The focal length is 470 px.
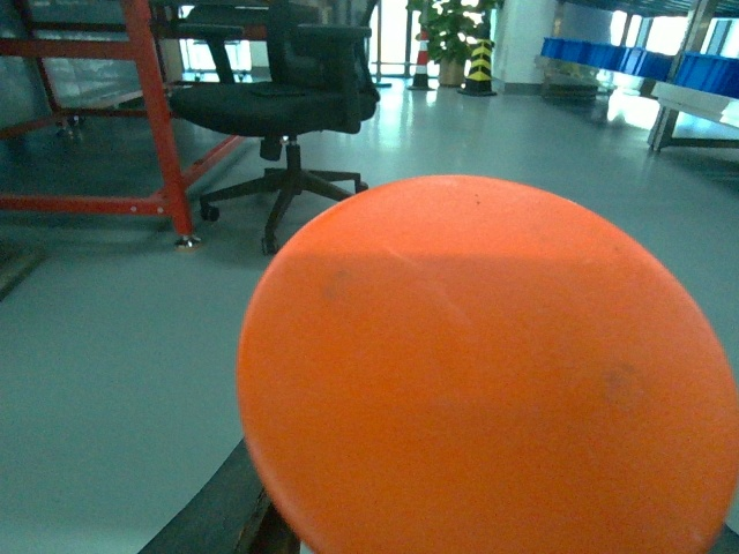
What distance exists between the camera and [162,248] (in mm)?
1443

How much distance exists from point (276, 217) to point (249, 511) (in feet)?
4.63

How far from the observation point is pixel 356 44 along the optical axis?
4.451ft

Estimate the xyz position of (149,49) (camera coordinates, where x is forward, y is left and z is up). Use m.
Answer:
(1.183, 0.583, 0.608)

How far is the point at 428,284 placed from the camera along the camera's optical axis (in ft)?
0.24

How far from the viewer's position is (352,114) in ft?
4.39

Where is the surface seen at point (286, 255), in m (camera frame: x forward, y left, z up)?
(0.079, 0.015, 0.005)

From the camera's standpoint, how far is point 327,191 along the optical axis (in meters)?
1.58

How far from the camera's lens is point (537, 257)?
7.4 centimetres

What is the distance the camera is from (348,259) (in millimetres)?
76

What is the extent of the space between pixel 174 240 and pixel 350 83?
742 mm

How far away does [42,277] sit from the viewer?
128.0 centimetres

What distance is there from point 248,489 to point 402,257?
0.04m
